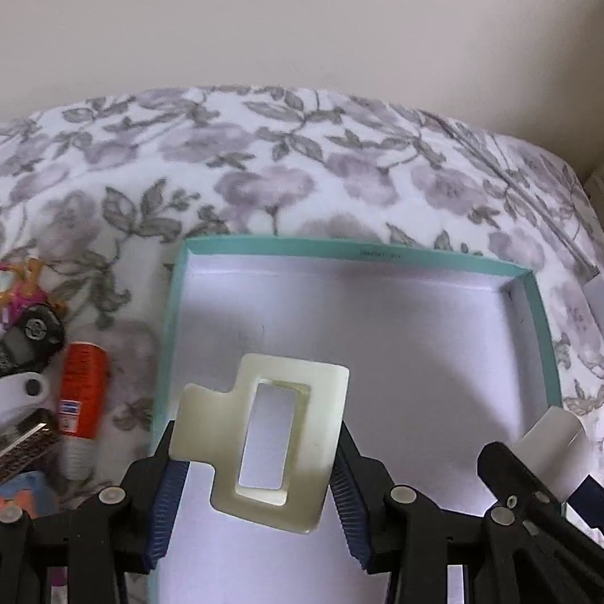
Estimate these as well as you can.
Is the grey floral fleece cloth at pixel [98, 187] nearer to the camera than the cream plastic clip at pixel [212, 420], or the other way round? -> the cream plastic clip
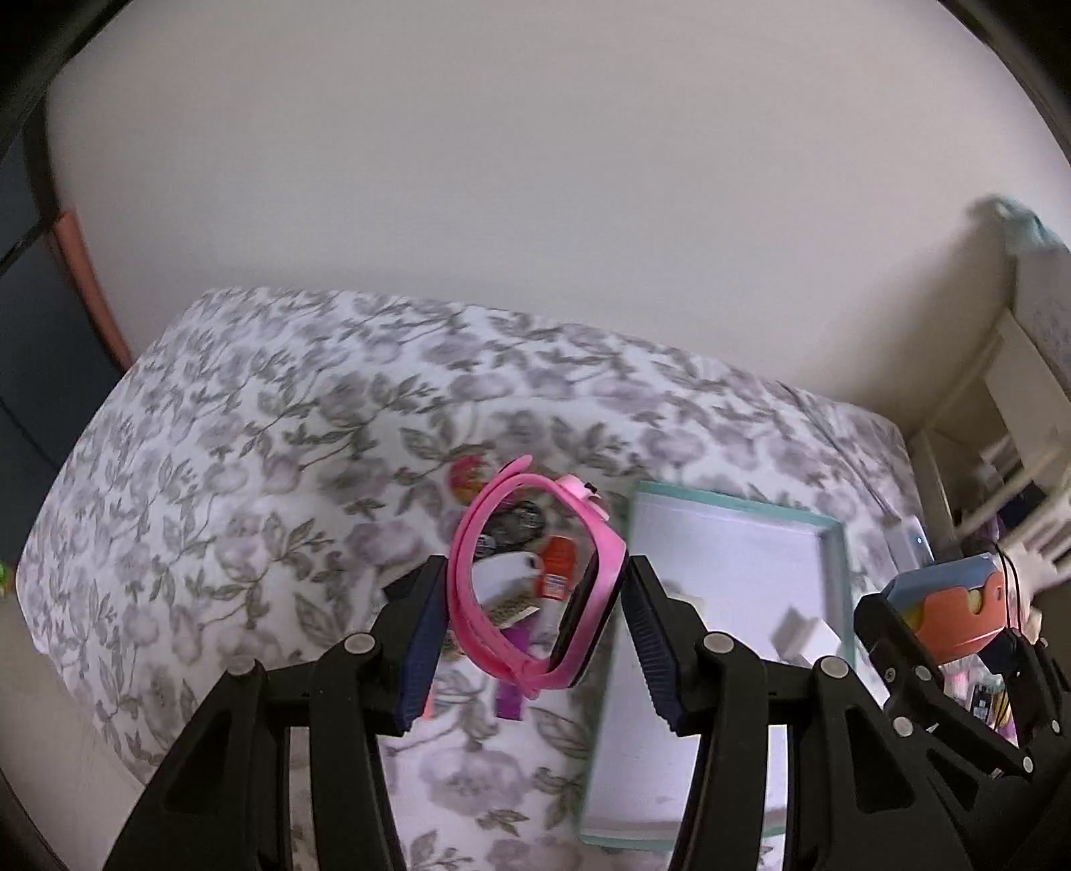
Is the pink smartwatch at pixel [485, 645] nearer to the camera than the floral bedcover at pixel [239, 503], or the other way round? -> the pink smartwatch
